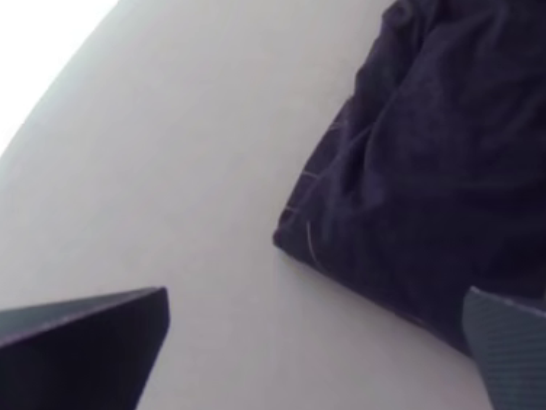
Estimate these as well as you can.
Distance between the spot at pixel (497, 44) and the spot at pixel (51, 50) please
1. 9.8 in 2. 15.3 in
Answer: 2. 15.3 in
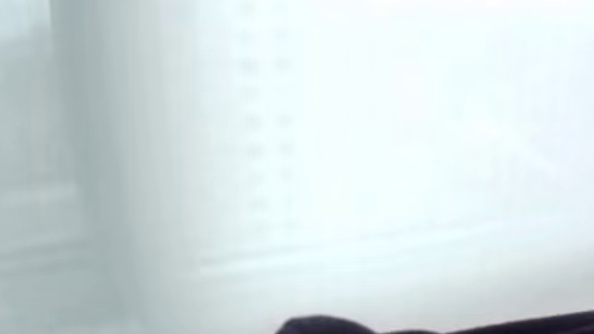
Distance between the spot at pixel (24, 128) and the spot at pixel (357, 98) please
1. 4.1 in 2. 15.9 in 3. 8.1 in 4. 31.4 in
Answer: 2. 15.9 in
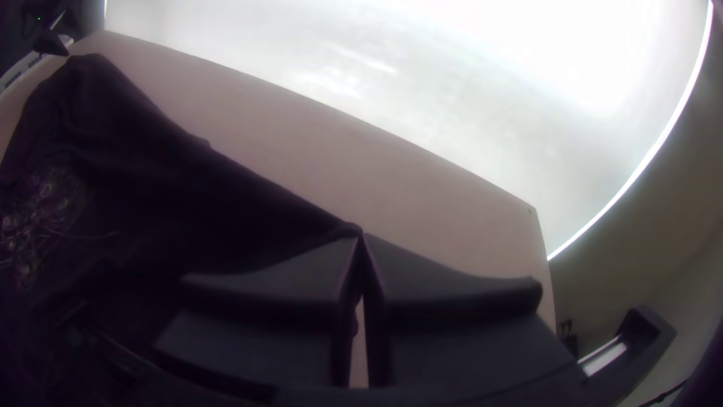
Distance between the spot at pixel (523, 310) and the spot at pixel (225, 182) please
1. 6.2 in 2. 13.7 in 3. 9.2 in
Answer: 3. 9.2 in
